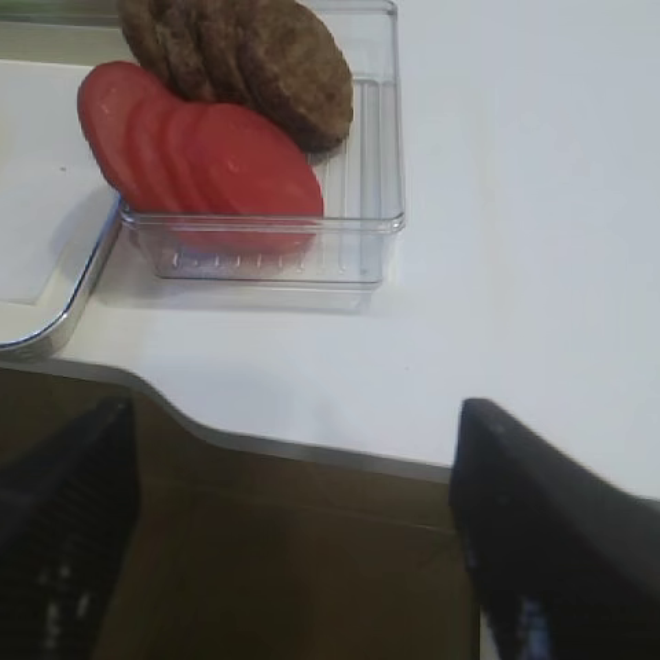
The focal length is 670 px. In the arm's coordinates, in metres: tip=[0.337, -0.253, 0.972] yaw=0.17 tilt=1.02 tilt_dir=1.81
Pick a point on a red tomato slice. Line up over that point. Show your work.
Red tomato slice: pixel (112, 90)
Spot straight below the gripper: (341, 627)
Gap right in the image ≈ -0.093 m
Gap up in the image ≈ 0.216 m
Image right, in the arm's axes = (cos(yaw), sin(yaw)) = (cos(0.17), sin(0.17)) = (0.986, 0.169)
Image up, in the arm's axes = (-sin(yaw), cos(yaw)) = (-0.169, 0.986)
Move = gap right · image right + gap up · image up = -0.093 · (0.986, 0.169) + 0.216 · (-0.169, 0.986) = (-0.128, 0.197) m
Goal = tip + move = (0.337, -0.253) + (-0.128, 0.197) = (0.209, -0.056) m
Distance to move = √((-0.128)² + 0.197²) = 0.235 m
Lined up to begin with (within 0.02 m)? 0.235 ≥ 0.02, so no
